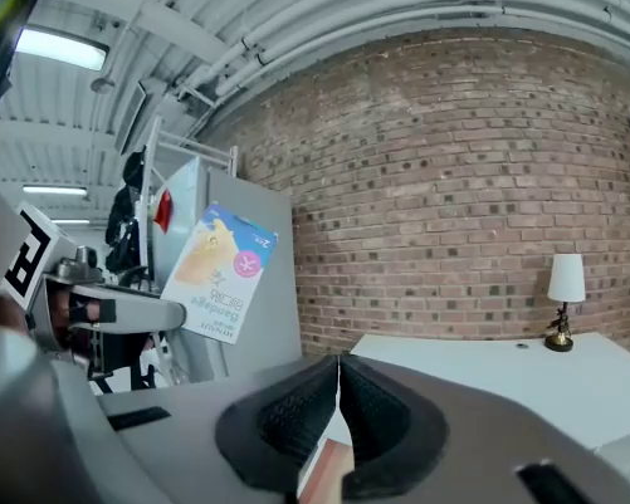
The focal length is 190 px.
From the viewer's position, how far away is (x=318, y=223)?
1.03m

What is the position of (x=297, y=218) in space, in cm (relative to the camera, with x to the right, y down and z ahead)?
(-10.4, -19.6, 110.2)

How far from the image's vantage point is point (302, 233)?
1.09 metres

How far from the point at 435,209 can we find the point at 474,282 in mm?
368

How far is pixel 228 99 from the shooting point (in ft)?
4.54

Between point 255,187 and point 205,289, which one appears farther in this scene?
point 255,187

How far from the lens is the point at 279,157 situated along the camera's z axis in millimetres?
1166

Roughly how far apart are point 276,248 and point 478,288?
0.95 metres

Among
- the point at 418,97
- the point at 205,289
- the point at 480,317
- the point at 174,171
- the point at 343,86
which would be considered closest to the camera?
the point at 205,289

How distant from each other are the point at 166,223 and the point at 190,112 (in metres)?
1.48

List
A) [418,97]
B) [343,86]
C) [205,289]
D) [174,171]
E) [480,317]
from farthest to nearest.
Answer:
[174,171] → [343,86] → [418,97] → [480,317] → [205,289]

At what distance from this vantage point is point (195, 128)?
1545 mm

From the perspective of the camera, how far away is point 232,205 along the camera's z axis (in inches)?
28.02

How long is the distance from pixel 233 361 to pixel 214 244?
25.88 inches

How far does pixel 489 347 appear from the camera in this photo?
542 mm

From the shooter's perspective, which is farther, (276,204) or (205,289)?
(276,204)

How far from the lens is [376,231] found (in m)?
0.87

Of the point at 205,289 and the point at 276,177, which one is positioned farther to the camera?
the point at 276,177

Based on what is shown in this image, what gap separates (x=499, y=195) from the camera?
0.57 m

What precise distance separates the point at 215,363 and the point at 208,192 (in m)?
0.59

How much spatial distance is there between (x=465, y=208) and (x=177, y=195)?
1.15 meters

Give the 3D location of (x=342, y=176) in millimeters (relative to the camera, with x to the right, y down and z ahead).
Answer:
(137, -395, 949)

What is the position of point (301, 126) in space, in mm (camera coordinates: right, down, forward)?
(-104, -784, 1082)
